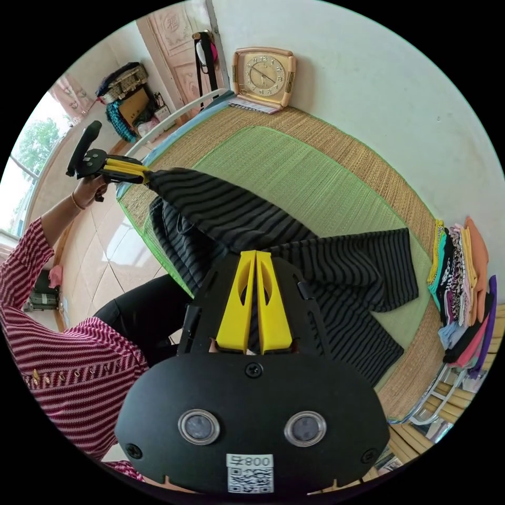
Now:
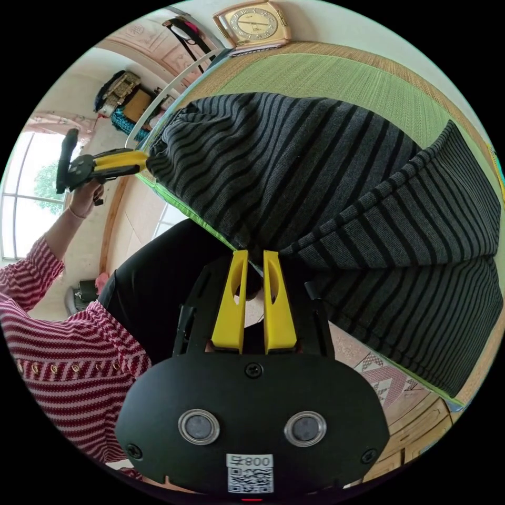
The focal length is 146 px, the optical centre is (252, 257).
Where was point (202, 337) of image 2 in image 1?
on the gripper
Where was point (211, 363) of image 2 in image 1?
on the gripper
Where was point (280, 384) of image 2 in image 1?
on the gripper
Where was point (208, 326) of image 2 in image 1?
on the gripper
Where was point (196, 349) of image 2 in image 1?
on the gripper
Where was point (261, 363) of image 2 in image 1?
on the gripper
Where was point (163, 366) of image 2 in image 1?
on the gripper
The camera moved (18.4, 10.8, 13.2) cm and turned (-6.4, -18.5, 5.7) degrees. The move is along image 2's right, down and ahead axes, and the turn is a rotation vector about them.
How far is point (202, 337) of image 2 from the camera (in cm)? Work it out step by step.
Same point in image 1: it moves with the camera, so can't triangulate
Depth: about 6.0 cm
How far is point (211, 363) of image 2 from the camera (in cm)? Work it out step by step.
Same point in image 1: it moves with the camera, so can't triangulate
Depth: about 4.5 cm
